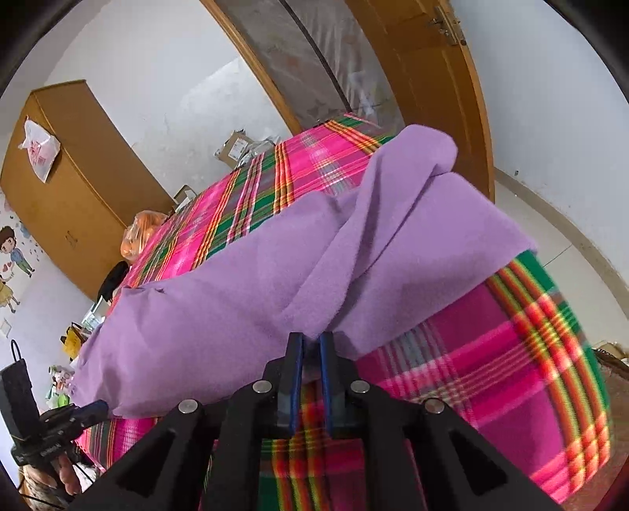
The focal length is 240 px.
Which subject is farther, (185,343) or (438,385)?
(185,343)

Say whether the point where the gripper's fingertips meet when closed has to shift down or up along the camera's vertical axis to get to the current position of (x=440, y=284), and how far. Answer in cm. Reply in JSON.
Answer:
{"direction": "up", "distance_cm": 3.1}

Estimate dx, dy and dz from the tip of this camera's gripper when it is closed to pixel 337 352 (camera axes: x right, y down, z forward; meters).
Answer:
(0.013, 0.006, 0.000)

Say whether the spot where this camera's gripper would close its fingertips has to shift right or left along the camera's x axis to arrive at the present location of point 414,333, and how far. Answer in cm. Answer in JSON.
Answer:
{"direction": "right", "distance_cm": 5.3}

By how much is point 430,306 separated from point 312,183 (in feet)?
0.778

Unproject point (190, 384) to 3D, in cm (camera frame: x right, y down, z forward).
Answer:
(-9.3, 8.3, 15.3)

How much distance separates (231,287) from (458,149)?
1.310 metres

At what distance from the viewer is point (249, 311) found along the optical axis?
0.170 m

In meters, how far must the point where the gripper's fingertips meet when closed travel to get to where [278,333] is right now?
0.029

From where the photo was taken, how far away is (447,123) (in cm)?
91.2

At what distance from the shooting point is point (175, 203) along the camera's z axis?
1475 millimetres

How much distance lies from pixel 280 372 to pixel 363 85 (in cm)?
192.8

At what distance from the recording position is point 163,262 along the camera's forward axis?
0.416 m

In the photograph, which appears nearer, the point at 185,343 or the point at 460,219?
the point at 460,219

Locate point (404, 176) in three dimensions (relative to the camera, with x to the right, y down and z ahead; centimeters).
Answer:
(7.8, -8.3, 18.1)

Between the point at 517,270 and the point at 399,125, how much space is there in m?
1.945

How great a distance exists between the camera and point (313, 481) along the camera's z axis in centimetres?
8.5

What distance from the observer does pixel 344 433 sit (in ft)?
0.213

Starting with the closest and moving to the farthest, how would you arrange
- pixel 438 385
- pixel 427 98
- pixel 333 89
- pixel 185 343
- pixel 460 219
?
pixel 438 385, pixel 460 219, pixel 185 343, pixel 427 98, pixel 333 89

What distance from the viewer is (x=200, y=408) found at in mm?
63

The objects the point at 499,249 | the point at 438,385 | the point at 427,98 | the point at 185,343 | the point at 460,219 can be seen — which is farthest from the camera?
the point at 427,98

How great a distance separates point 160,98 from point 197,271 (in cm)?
156.3

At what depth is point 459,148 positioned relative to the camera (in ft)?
3.096

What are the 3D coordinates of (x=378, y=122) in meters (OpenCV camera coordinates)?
(0.508, -1.169, 1.526)

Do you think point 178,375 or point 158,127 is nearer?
point 178,375

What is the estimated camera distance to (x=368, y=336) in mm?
127

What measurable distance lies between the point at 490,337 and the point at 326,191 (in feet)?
0.740
